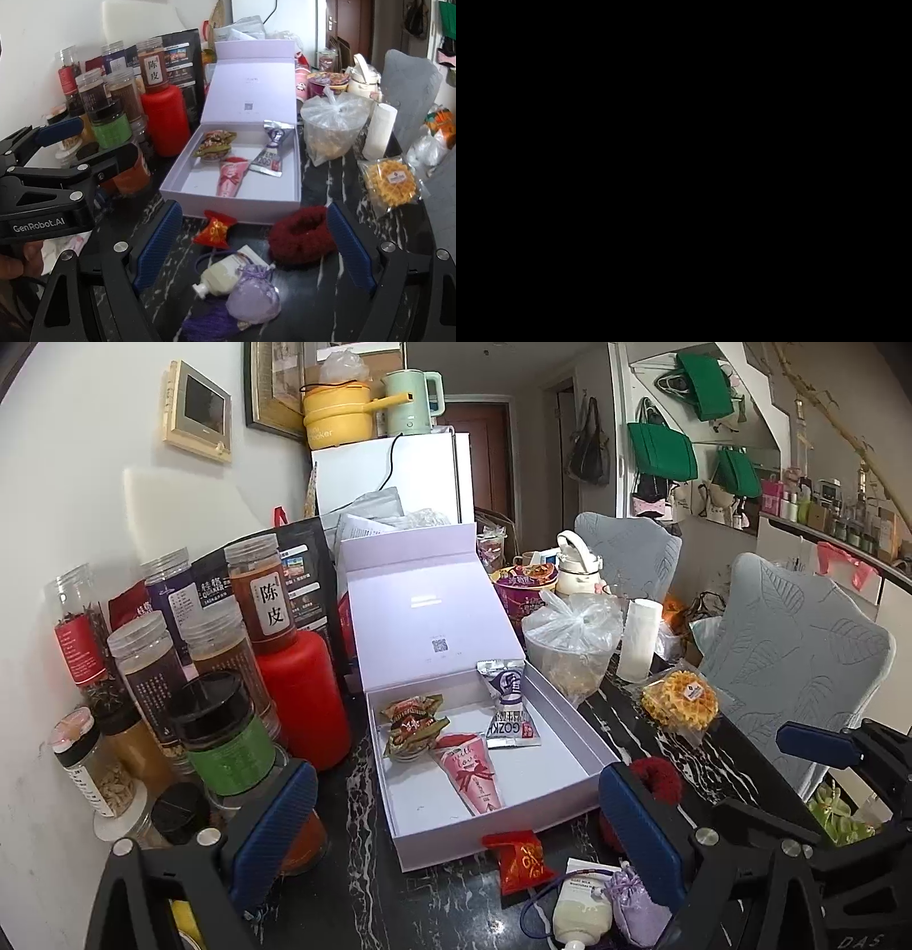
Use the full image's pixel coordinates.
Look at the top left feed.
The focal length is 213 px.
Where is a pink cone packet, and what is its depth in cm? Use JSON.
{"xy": [231, 180], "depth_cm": 38.9}
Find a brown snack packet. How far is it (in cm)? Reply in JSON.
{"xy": [216, 142], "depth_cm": 42.3}
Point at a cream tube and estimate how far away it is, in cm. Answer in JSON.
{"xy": [220, 277], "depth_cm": 22.9}
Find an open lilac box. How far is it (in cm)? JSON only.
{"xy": [290, 183], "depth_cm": 38.9}
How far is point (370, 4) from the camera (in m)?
2.78
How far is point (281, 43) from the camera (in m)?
0.54
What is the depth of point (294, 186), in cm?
38.2
